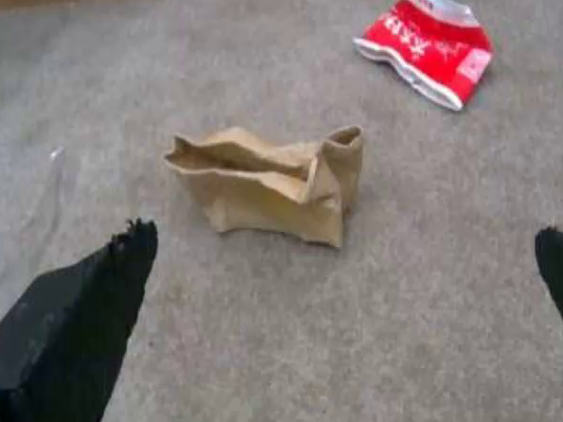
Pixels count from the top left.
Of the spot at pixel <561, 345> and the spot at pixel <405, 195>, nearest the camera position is the spot at pixel <561, 345>.
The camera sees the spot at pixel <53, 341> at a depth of 82 mm.
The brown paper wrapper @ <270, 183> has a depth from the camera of 386 mm.
